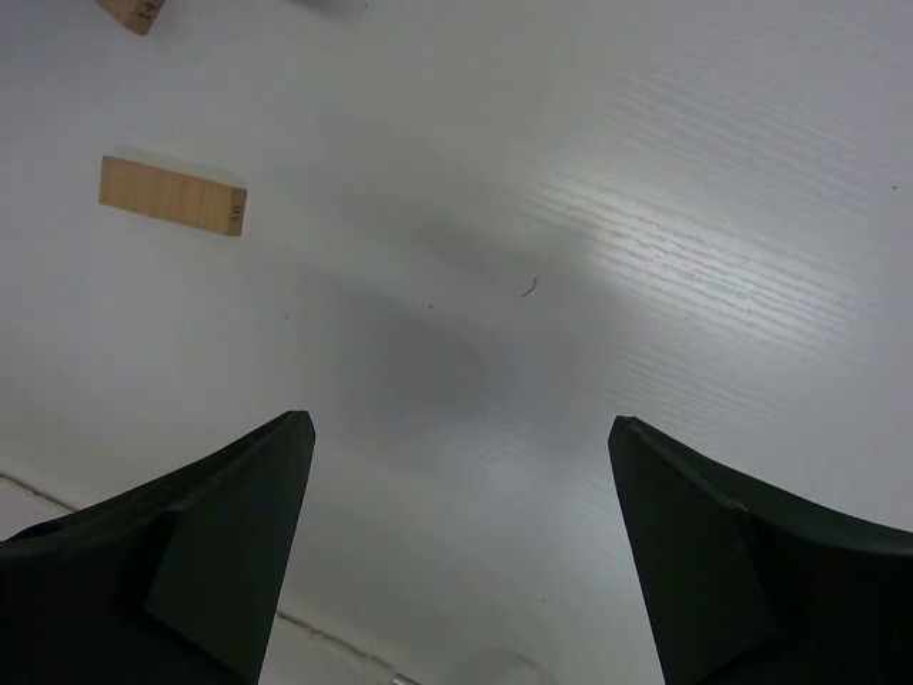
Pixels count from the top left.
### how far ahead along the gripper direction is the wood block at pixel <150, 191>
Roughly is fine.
168 mm

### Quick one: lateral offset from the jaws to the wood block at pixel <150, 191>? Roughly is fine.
left 158 mm

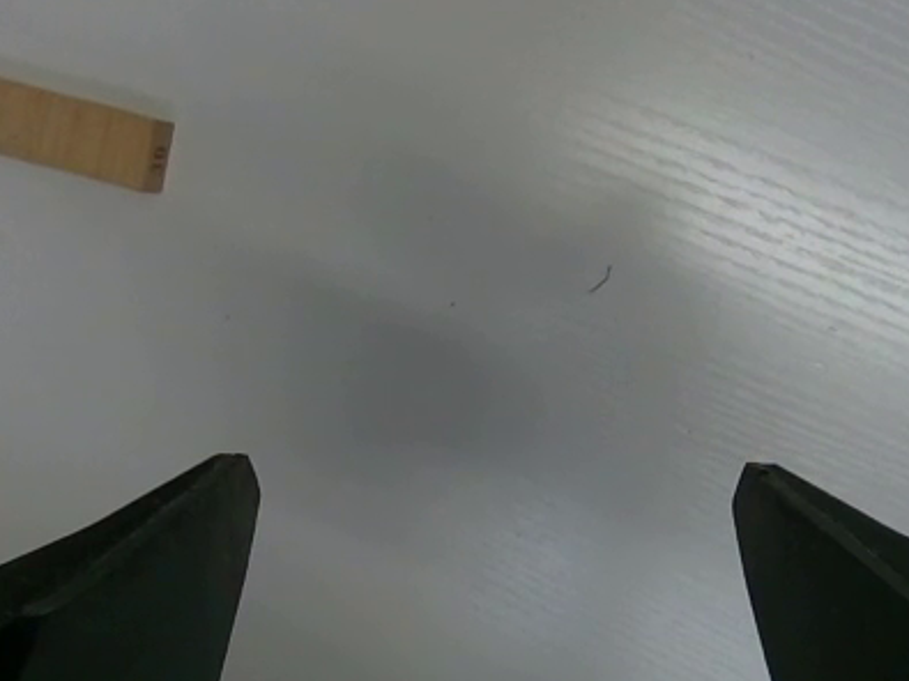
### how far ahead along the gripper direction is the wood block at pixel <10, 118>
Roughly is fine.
178 mm

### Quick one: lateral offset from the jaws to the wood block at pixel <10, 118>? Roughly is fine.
left 162 mm

